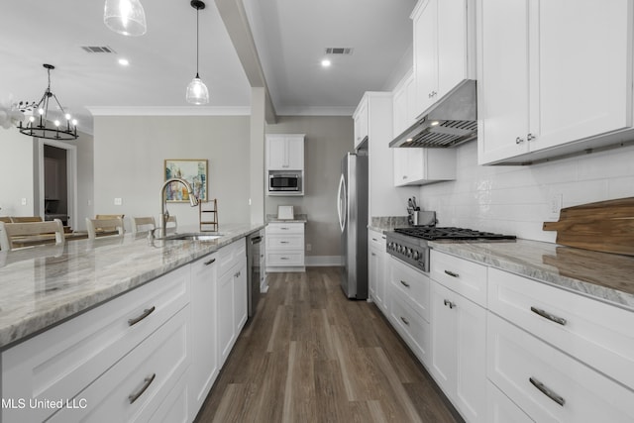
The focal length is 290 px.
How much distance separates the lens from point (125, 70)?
390 cm

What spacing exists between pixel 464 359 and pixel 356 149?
299cm

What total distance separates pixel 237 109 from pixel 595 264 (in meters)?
5.32

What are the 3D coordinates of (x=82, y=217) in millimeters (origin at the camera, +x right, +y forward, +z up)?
(-5382, 6617, -137)

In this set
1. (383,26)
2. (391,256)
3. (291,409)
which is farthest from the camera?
(383,26)

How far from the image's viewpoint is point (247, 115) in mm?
5336

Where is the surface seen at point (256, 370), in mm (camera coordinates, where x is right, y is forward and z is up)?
(-396, 1874, -1031)

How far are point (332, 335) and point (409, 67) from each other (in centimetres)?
310

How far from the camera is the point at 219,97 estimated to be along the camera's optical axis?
4.79 m

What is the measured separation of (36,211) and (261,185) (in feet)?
16.2

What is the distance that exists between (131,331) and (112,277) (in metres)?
0.18

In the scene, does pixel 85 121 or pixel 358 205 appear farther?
pixel 85 121

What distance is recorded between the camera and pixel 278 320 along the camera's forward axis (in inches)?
107

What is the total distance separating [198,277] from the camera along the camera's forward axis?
4.58 ft

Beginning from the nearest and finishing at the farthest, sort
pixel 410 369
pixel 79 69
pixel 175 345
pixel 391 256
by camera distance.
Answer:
pixel 175 345 < pixel 410 369 < pixel 391 256 < pixel 79 69

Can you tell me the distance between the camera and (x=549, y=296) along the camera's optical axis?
868 mm

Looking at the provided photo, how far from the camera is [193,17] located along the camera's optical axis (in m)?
2.80

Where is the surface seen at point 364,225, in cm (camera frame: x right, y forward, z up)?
(54, 329, -16)

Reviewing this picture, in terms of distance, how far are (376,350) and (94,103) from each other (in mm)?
5977

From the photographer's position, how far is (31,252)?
4.11 feet

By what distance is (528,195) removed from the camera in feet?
5.52

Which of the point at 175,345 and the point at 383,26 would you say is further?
the point at 383,26

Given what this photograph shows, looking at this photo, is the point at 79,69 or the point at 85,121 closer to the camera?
the point at 79,69
